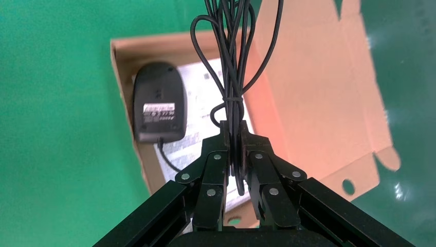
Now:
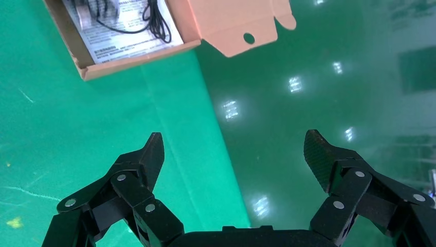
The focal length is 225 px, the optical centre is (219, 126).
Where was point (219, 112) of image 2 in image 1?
out of view
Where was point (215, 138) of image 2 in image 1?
out of view
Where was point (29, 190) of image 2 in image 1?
out of view
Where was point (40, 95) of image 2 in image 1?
out of view
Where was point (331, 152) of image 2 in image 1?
on the gripper
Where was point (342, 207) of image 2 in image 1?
on the gripper
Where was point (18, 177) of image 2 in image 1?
out of view
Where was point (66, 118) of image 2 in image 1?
out of view
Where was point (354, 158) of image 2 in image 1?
on the gripper
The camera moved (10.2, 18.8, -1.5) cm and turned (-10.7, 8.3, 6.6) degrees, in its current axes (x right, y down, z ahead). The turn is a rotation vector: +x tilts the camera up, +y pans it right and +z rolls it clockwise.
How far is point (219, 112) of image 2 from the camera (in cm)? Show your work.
Same point in image 1: out of view, so can't triangulate
Estimated depth ≈ 43.6 cm
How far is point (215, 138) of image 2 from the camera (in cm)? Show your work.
Same point in image 1: out of view, so can't triangulate
Estimated depth ≈ 42.9 cm
